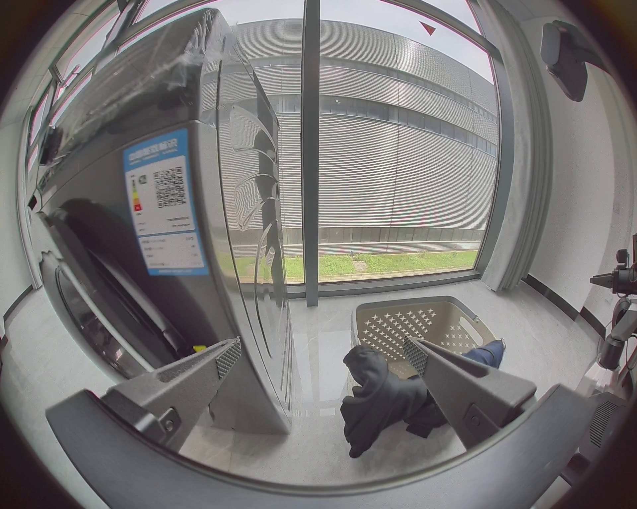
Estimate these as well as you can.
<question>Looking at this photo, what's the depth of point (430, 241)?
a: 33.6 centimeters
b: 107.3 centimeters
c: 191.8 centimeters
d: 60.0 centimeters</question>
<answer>b</answer>
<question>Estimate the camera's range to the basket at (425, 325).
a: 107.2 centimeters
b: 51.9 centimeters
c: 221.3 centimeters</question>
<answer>b</answer>
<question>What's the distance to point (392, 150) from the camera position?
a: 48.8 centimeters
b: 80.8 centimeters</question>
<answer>b</answer>
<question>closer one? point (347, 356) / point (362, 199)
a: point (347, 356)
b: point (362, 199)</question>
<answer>a</answer>
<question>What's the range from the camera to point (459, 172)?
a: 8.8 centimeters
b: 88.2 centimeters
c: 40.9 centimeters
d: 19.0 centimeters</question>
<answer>b</answer>
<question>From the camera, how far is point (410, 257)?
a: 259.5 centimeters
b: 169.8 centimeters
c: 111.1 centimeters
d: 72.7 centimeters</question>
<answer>c</answer>
